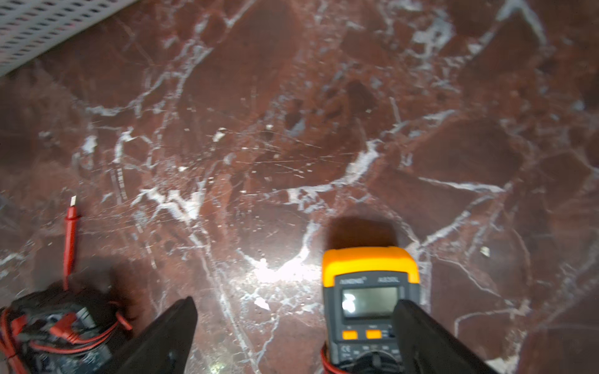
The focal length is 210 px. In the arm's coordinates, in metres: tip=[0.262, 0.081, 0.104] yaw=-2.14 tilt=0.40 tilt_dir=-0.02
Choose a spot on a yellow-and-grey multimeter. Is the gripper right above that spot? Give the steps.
Yellow-and-grey multimeter: pixel (371, 277)
Where the gripper would land: (316, 233)
Gap right in the image: about 0.043 m
Gap up in the image: about -0.015 m
Image right, in the arm's axes = (cos(yaw), sin(yaw)) = (cos(-2.14), sin(-2.14)) = (-0.539, -0.842)
Image up, in the arm's axes = (-sin(yaw), cos(yaw)) = (0.842, -0.539)
Move = gap right * image right + gap up * image up = 0.043 * (-0.539, -0.842) + (-0.015) * (0.842, -0.539) = (-0.036, -0.028) m
Target = tip + move = (0.262, 0.081) + (-0.036, -0.028) = (0.226, 0.053) m
Length of the move = sqrt((-0.036)^2 + (-0.028)^2) = 0.046 m
Lined up (within 0.02 m)? 0.046 >= 0.02, so no
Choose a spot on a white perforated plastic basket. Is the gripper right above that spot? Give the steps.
White perforated plastic basket: pixel (51, 25)
Where the gripper would land: (316, 233)
Gap right in the image: about -0.236 m
Gap up in the image: about 0.170 m
Image right, in the arm's axes = (cos(yaw), sin(yaw)) = (cos(-2.14), sin(-2.14)) = (-0.539, -0.842)
Image up, in the arm's axes = (-sin(yaw), cos(yaw)) = (0.842, -0.539)
Move = gap right * image right + gap up * image up = -0.236 * (-0.539, -0.842) + 0.170 * (0.842, -0.539) = (0.270, 0.107) m
Target = tip + move = (0.262, 0.081) + (0.270, 0.107) = (0.532, 0.188) m
Length of the move = sqrt(0.270^2 + 0.107^2) = 0.290 m
Lined up (within 0.02 m)? 0.290 >= 0.02, so no
